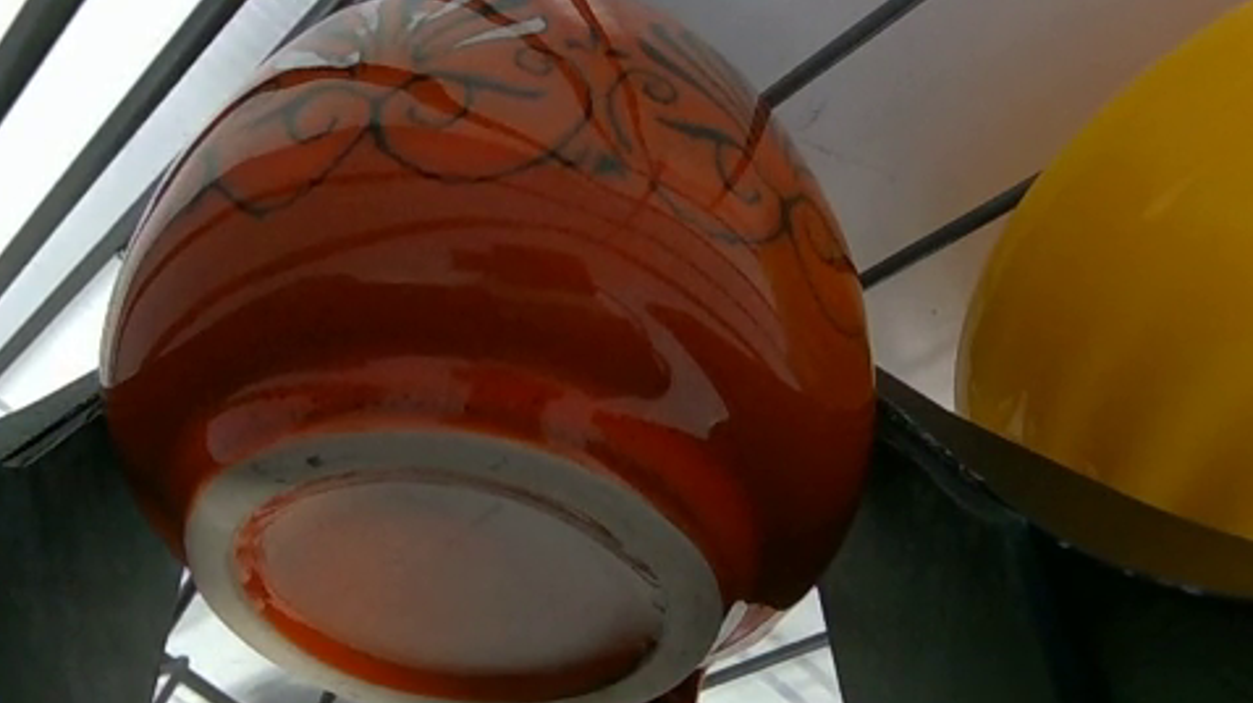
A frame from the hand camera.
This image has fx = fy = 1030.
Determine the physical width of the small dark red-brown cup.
8 cm
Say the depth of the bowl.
11 cm
